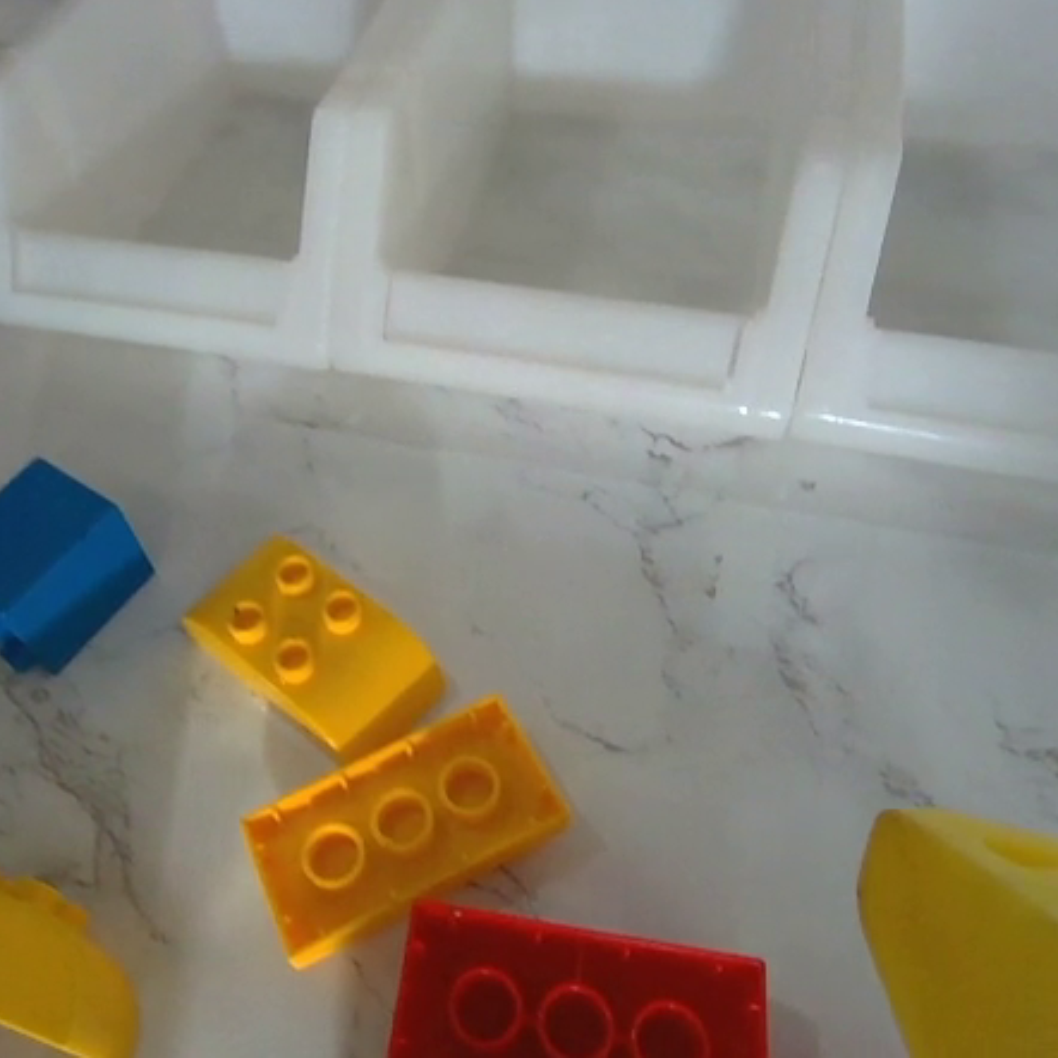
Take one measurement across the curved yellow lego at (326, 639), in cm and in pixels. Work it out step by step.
Actual size: about 3.2 cm
Opposite edges: (273, 704), (363, 594)
Apparent size = sqrt((363 - 273)^2 + (704 - 594)^2) = 142 px
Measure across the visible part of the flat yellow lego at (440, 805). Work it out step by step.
Actual size: about 6.4 cm
Opposite edges: (265, 897), (539, 754)
Apparent size = sqrt((539 - 265)^2 + (897 - 754)^2) = 309 px
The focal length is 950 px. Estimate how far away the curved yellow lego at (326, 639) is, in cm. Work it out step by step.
Depth = focal length * actual size / apparent size = 950 * 3.2 / 142 = 21.4 cm
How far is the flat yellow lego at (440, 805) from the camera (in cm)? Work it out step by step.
Depth = focal length * actual size / apparent size = 950 * 6.4 / 309 = 19.7 cm
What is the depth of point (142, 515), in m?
0.274
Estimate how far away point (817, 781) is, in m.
0.206
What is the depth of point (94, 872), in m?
0.212
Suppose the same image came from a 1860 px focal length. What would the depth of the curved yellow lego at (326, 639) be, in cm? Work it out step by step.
Depth = focal length * actual size / apparent size = 1860 * 3.2 / 142 = 41.9 cm
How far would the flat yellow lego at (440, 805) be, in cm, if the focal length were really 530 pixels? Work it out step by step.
Depth = focal length * actual size / apparent size = 530 * 6.4 / 309 = 11.0 cm
